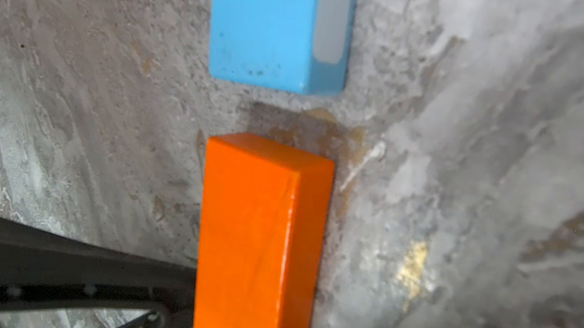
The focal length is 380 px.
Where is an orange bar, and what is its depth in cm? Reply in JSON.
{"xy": [267, 189], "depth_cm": 7.8}
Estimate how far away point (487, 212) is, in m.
0.07
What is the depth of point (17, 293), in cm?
8.7
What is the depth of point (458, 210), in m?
0.07
